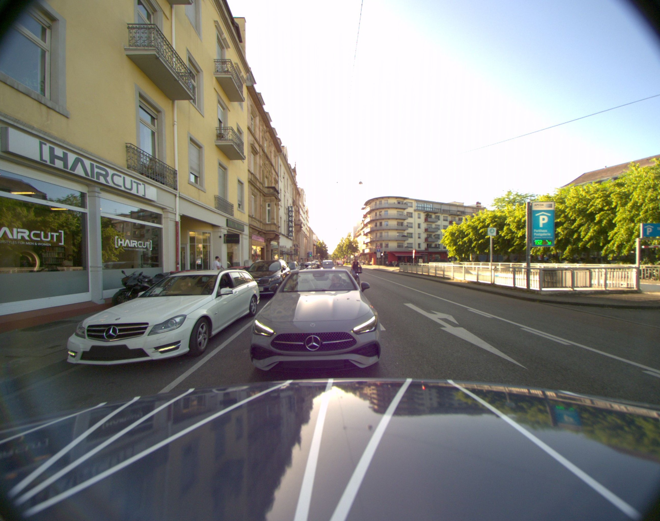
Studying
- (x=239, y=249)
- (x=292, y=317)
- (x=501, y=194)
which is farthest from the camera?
(x=501, y=194)

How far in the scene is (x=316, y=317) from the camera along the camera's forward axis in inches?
128

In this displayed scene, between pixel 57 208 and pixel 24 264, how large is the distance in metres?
4.84

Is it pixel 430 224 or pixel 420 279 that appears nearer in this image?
pixel 420 279

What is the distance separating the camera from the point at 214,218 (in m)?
13.4

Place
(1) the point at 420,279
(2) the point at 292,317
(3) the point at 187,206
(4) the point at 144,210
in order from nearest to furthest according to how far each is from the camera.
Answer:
1. (2) the point at 292,317
2. (4) the point at 144,210
3. (3) the point at 187,206
4. (1) the point at 420,279

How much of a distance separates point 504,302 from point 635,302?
409 centimetres

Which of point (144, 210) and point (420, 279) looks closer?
point (144, 210)

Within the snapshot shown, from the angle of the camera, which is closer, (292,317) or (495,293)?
(292,317)

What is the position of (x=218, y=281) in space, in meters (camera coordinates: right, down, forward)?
(-2.57, 0.42, 5.29)

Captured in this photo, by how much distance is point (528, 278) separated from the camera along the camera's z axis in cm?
1016

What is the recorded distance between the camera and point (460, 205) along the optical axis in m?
71.2

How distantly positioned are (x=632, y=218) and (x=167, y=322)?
953 inches

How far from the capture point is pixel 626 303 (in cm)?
791

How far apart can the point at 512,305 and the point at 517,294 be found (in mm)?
2430

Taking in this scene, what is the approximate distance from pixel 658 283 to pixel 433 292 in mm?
11272

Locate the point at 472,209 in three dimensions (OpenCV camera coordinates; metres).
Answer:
(44.80, -17.15, 73.72)

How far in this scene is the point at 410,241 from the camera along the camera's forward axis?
6333cm

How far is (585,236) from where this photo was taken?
17803 mm

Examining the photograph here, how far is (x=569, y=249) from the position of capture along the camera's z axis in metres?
18.9

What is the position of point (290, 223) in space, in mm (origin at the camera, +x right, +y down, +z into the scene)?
(-6337, -6141, 36071)

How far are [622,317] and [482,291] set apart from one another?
5120mm

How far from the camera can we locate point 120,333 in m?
3.27
